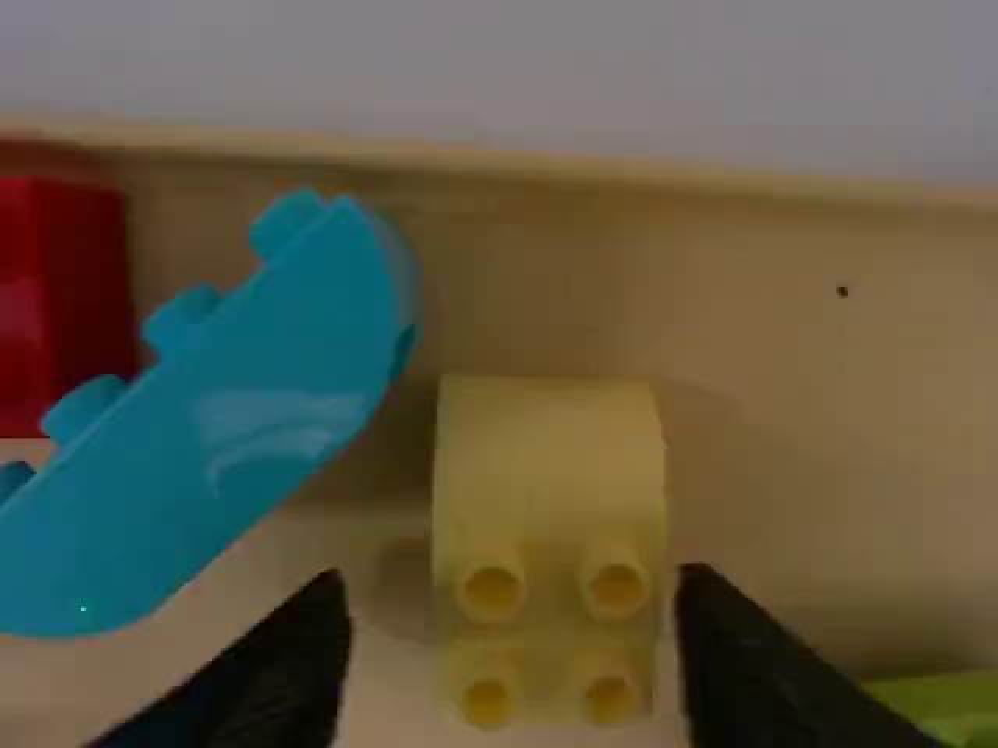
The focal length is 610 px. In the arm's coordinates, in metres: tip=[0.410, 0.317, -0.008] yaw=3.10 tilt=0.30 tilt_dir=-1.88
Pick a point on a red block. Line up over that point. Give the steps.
Red block: at (63, 298)
Going straight down, the gripper lands at: (515, 600)
Gap right in the image ≈ -0.058 m
Gap up in the image ≈ 0.048 m
Image right, in the arm's axes = (cos(yaw), sin(yaw)) = (cos(3.10), sin(3.10)) = (-0.999, 0.042)
Image up, in the arm's axes = (-sin(yaw), cos(yaw)) = (-0.042, -0.999)
Move = gap right × image right + gap up × image up = -0.058 × (-0.999, 0.042) + 0.048 × (-0.042, -0.999) = (0.056, -0.050) m
Target = tip + move = (0.410, 0.317) + (0.056, -0.050) = (0.466, 0.267) m
Distance to move = √(0.056² + (-0.050)²) = 0.075 m
Lined up to begin with (within 0.02 m)? 0.075 ≥ 0.02, so no
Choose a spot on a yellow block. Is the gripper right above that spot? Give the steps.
Yellow block: at (549, 469)
Going straight down, the gripper lands at: (515, 600)
Gap right in the image ≈ 0.004 m
Gap up in the image ≈ 0.024 m
Image right, in the arm's axes = (cos(yaw), sin(yaw)) = (cos(3.10), sin(3.10)) = (-0.999, 0.042)
Image up, in the arm's axes = (-sin(yaw), cos(yaw)) = (-0.042, -0.999)
Move = gap right × image right + gap up × image up = 0.004 × (-0.999, 0.042) + 0.024 × (-0.042, -0.999) = (-0.005, -0.024) m
Target = tip + move = (0.410, 0.317) + (-0.005, -0.024) = (0.405, 0.293) m
Distance to move = √((-0.005)² + (-0.024)²) = 0.025 m
Lined up (within 0.02 m)? 0.025 ≥ 0.02, so no
